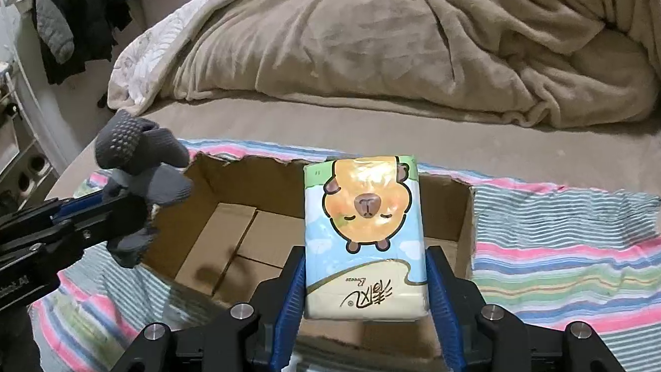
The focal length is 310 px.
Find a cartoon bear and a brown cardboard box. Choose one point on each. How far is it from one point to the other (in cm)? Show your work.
Cartoon bear: at (366, 194), depth: about 11.5 cm
Brown cardboard box: at (231, 237), depth: about 27.5 cm
Offset across the image: about 14.3 cm
Depth offset = 27.5 - 11.5 = 16.0 cm
Distance = sqrt(offset across the image^2 + depth offset^2) = sqrt(14.3^2 + 16.0^2) = 21.5 cm
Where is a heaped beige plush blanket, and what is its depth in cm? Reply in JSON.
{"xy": [519, 5], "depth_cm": 32.8}
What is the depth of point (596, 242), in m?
0.232
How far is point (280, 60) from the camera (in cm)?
45.7
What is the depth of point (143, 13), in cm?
121.6
